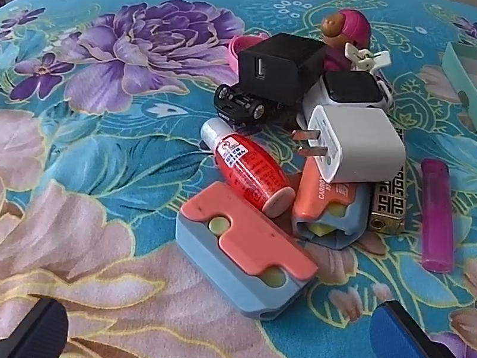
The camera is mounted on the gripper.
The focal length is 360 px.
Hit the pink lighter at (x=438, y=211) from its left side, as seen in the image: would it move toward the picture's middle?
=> no
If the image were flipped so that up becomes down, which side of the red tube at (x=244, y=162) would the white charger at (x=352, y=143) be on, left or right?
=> right
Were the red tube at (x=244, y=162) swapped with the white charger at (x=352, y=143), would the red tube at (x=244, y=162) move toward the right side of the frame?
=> yes
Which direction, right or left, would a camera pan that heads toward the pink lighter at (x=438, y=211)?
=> right
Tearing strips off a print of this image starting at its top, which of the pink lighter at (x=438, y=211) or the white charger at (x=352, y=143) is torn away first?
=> the white charger
